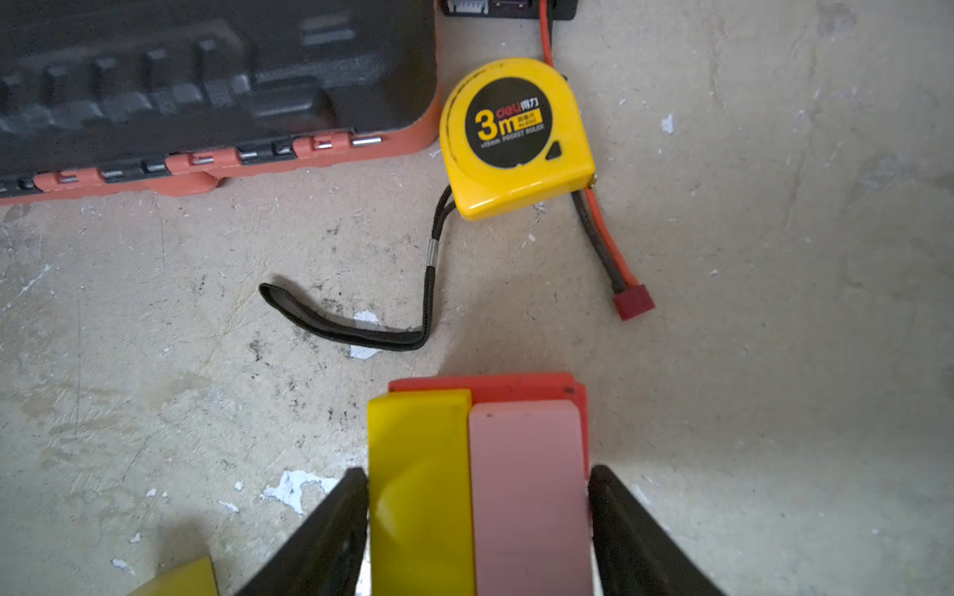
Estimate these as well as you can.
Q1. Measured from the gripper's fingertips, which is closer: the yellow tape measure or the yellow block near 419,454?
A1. yellow block

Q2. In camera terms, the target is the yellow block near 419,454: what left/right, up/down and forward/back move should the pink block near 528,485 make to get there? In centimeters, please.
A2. 2.9 left, 0.6 up, 0.4 forward

